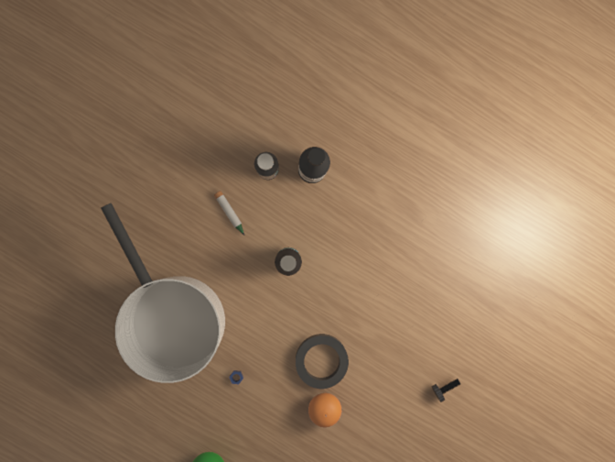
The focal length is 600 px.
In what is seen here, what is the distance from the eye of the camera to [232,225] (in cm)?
127.2

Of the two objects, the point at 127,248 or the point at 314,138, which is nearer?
the point at 127,248

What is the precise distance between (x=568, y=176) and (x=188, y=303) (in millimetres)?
872

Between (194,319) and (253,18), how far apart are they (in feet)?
2.134

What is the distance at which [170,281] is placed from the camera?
50.18 inches

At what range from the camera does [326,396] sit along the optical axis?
4.078 ft

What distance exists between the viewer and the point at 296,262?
3.844ft

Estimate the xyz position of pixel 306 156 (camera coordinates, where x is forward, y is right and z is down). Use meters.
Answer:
(1.117, -0.002, -0.139)

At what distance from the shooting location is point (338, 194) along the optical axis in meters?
1.289

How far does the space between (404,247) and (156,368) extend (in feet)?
1.886

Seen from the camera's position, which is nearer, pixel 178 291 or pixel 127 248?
pixel 127 248

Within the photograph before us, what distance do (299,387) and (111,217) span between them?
52.4 cm

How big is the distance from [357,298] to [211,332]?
1.042 ft

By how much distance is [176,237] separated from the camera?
1279 mm

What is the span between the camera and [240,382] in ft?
4.165

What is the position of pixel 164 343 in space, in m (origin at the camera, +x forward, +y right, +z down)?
(1.275, -0.302, 0.236)

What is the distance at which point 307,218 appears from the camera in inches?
50.66

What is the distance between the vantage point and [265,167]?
44.98 inches

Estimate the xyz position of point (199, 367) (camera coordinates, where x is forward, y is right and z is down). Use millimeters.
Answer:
(1201, -214, 270)

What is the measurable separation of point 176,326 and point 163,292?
7.6 centimetres
